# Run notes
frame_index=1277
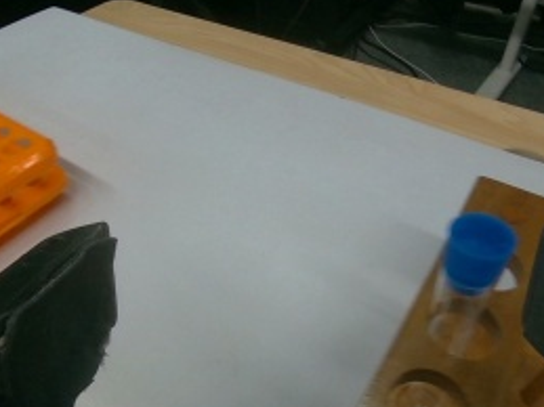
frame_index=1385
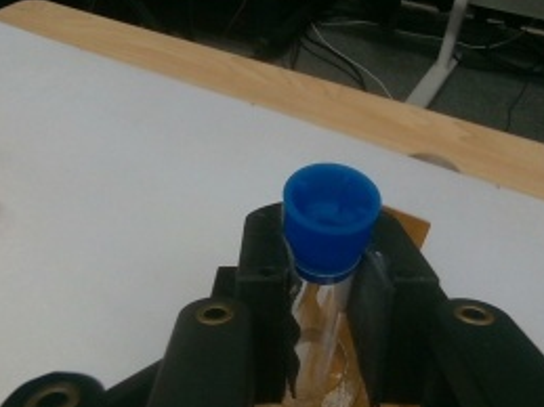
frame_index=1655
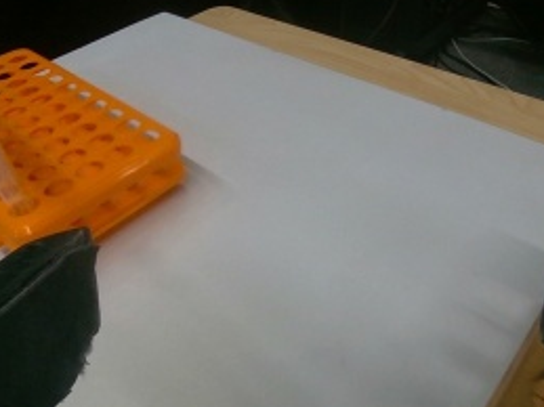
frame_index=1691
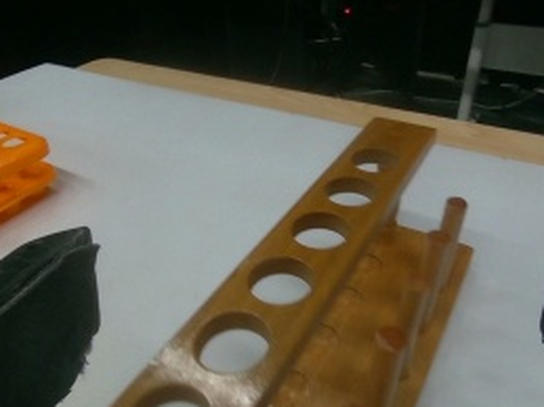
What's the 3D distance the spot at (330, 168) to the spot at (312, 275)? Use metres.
0.069
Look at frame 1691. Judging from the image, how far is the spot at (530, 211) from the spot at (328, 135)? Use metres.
0.179
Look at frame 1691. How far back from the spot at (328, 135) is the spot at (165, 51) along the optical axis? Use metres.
1.195
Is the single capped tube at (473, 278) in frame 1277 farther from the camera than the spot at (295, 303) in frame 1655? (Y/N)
N
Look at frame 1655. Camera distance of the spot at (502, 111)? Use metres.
0.420
